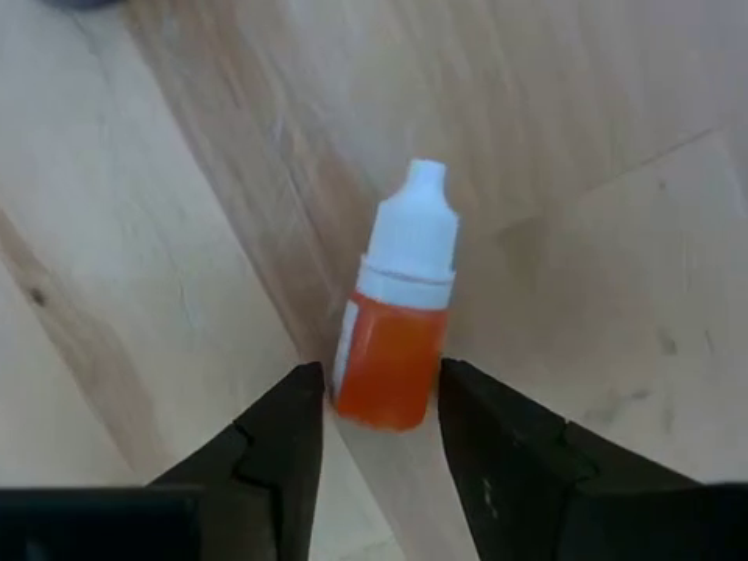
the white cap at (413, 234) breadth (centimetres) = 1.5
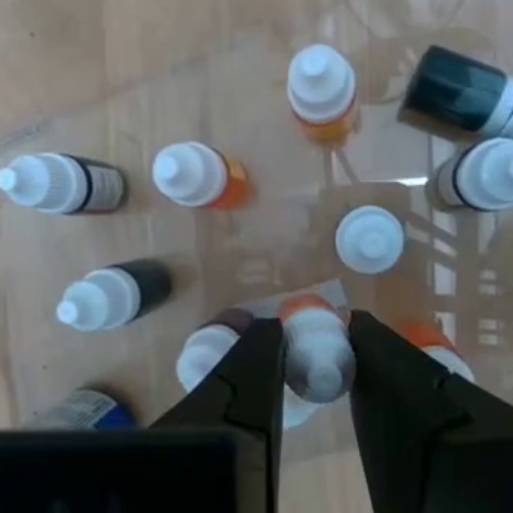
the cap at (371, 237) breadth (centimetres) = 1.7
